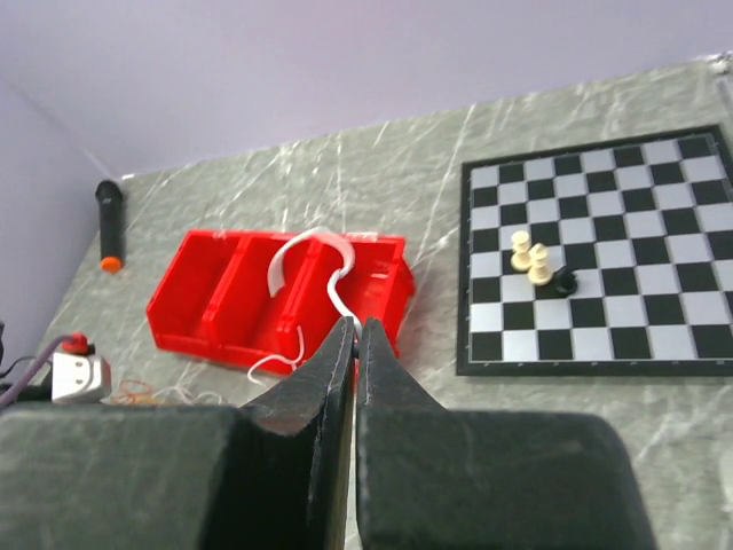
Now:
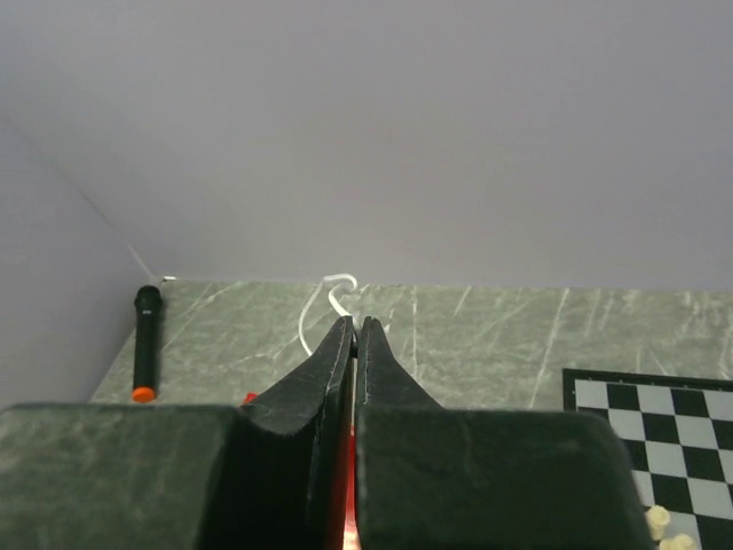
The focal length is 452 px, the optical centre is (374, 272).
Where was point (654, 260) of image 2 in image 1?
[541, 54]
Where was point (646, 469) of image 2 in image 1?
[525, 221]
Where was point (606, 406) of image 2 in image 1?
[496, 183]
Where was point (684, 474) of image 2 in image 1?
[556, 217]
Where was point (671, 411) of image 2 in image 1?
[552, 175]
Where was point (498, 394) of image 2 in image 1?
[409, 199]
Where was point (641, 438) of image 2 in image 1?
[523, 200]
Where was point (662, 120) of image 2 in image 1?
out of view
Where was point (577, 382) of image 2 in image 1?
[474, 170]
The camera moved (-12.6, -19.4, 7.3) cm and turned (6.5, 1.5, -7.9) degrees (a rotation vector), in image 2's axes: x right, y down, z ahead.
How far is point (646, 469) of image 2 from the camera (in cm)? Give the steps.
Same point in image 1: (525, 221)
Lens distortion: small
With the camera's turn undone = (525, 221) rotated by (-6.5, -1.5, 7.9) degrees = (513, 293)
Disparity in y = 293 − 469 = -176 px
Pixels from centre = 293 − 272 = 21 px
Depth = (focal length × move down − pixels from centre × move ahead) ÷ disparity = (452 × (-19.4) − 21 × 7.3) ÷ (-176) = (-8768.8 − 153.3) ÷ (-176) = -8922.1 ÷ (-176) = 50.7 cm
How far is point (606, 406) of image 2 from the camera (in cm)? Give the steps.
Same point in image 1: (496, 183)
Lens distortion: small
With the camera's turn undone = (496, 183) rotated by (-6.5, -1.5, 7.9) degrees = (489, 252)
Disparity in y = 252 − 406 = -154 px
Pixels from centre = 252 − 272 = -20 px
Depth = (focal length × move down − pixels from centre × move ahead) ÷ disparity = (452 × (-19.4) − (-20) × 7.3) ÷ (-154) = (-8768.8 − (-146)) ÷ (-154) = -8622.8 ÷ (-154) = 56.0 cm
